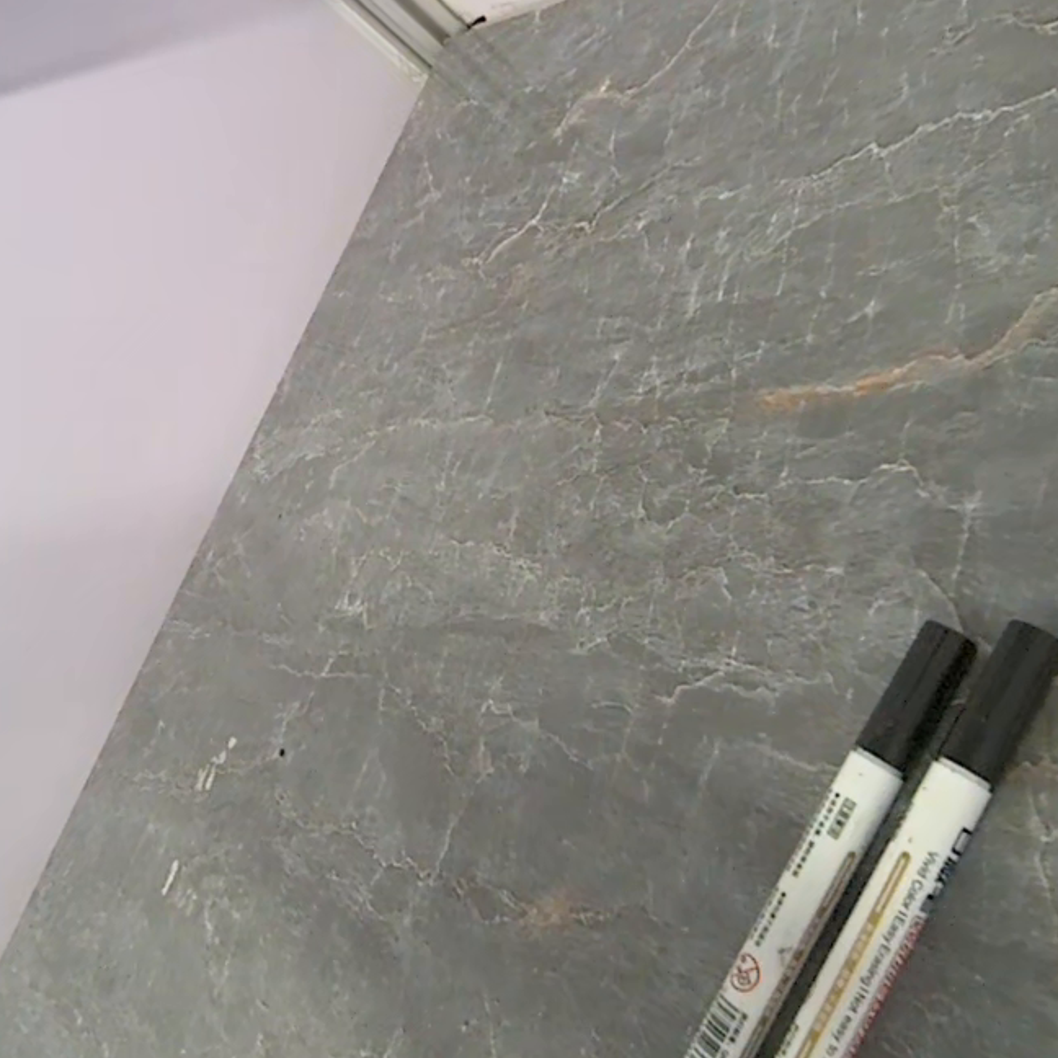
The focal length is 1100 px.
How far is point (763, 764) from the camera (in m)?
0.30
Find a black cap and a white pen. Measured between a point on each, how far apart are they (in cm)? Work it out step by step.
Black cap: pixel (1021, 662), depth ≈ 24.6 cm
White pen: pixel (815, 892), depth ≈ 26.3 cm
Offset across the image ≈ 6.6 cm
Depth offset = 26.3 - 24.6 = 1.7 cm
Distance = √(offset across the image² + depth offset²) = √(6.6² + 1.7²) = 6.8 cm
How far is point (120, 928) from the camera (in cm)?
56.6
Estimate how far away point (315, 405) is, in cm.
63.1
